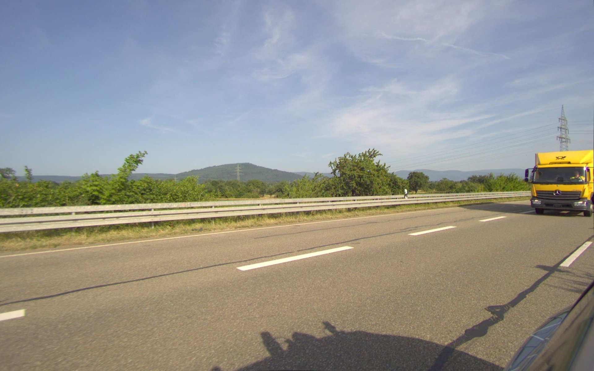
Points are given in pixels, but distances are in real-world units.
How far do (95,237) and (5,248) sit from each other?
1.74 m

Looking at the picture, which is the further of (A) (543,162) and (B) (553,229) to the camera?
(A) (543,162)

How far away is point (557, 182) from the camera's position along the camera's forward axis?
1552 centimetres

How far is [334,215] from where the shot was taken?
13.8m

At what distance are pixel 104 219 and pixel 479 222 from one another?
42.6ft

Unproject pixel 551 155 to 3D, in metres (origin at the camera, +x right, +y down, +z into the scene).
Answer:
(13.77, -1.37, 16.33)

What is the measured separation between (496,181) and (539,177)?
28676mm

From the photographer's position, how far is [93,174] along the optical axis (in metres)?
13.0

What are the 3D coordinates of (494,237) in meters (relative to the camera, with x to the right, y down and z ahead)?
(5.61, 1.50, 8.55)

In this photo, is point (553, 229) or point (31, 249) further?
point (553, 229)

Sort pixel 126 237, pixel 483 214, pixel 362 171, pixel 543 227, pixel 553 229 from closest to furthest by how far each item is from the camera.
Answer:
pixel 126 237 → pixel 553 229 → pixel 543 227 → pixel 483 214 → pixel 362 171

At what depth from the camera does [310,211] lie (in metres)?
13.8

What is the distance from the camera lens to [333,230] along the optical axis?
9.76 meters

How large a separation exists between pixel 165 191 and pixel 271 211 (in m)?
6.24

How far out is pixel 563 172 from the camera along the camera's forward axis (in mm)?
16523

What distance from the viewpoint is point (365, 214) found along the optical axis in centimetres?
1506

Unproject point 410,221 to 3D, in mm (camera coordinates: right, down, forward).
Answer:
(4714, 1521, 12384)

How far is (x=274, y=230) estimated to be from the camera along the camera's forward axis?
9.77 meters

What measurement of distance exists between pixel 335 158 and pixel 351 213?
24.3m

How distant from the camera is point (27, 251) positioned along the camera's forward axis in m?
6.62

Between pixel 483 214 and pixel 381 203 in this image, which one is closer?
pixel 483 214

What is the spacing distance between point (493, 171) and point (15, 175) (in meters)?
49.5

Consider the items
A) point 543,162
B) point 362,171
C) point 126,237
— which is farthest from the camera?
point 362,171
